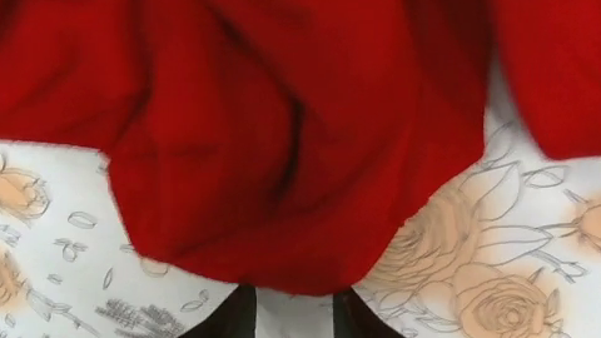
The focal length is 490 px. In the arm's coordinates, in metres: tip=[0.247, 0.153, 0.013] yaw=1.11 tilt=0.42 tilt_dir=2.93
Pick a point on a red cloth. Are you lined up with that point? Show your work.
Red cloth: at (274, 81)
Where the gripper would land: (293, 291)
Gap right in the image ≈ -0.003 m
Gap up in the image ≈ 0.063 m
Image right, in the arm's axes = (cos(yaw), sin(yaw)) = (cos(1.11), sin(1.11)) = (0.445, 0.896)
Image up, in the arm's axes = (-sin(yaw), cos(yaw)) = (-0.896, 0.445)
Move = gap right × image right + gap up × image up = -0.003 × (0.445, 0.896) + 0.063 × (-0.896, 0.445) = (-0.058, 0.025) m
New position = tip + move = (0.247, 0.153) + (-0.058, 0.025) = (0.189, 0.178) m
Length of the move = √((-0.058)² + 0.025²) = 0.063 m
Lined up (within 0.02 m)? 0.063 ≥ 0.02, so no
